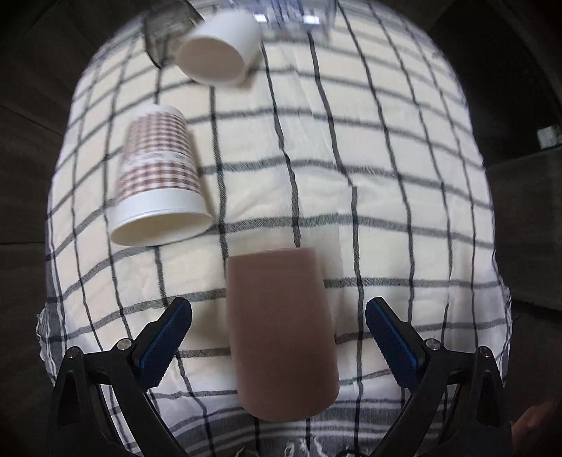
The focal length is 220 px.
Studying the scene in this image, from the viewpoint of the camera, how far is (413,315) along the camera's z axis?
0.177 metres

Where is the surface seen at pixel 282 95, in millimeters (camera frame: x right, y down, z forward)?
(3, -132, 169)

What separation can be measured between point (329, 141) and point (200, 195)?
0.118m

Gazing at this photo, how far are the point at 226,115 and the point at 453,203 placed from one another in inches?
9.88

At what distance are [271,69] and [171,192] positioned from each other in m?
0.164

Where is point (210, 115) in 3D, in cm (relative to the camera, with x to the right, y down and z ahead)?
(-6.2, -11.1, 16.6)

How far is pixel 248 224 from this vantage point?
0.167 meters

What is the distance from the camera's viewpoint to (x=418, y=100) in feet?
0.578

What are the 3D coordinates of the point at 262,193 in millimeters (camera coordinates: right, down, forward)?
(-13, -36, 168)

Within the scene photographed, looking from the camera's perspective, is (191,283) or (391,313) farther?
(191,283)

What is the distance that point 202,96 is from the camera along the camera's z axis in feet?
0.539

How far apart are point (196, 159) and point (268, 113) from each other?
0.075m

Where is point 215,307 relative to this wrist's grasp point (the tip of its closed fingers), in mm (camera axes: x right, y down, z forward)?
(-52, 22, 35)

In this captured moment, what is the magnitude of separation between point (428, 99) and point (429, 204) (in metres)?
0.142

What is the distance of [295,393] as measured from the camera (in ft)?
0.330

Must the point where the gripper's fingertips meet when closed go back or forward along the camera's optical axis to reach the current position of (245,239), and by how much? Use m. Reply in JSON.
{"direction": "forward", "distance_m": 0.036}

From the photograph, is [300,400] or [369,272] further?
[369,272]

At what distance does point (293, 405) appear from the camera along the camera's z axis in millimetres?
99

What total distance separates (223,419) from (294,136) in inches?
11.68

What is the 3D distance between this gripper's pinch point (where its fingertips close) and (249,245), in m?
0.052

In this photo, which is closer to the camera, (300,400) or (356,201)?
(300,400)

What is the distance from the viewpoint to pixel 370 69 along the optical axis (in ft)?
0.567

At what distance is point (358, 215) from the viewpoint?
17.3 cm

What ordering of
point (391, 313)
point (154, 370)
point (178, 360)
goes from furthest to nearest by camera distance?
point (178, 360)
point (391, 313)
point (154, 370)

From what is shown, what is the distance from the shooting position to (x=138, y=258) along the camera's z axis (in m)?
0.161

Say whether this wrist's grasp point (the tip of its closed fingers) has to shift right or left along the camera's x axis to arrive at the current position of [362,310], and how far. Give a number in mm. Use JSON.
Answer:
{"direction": "right", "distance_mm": 74}

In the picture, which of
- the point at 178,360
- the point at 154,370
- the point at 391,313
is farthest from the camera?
the point at 178,360
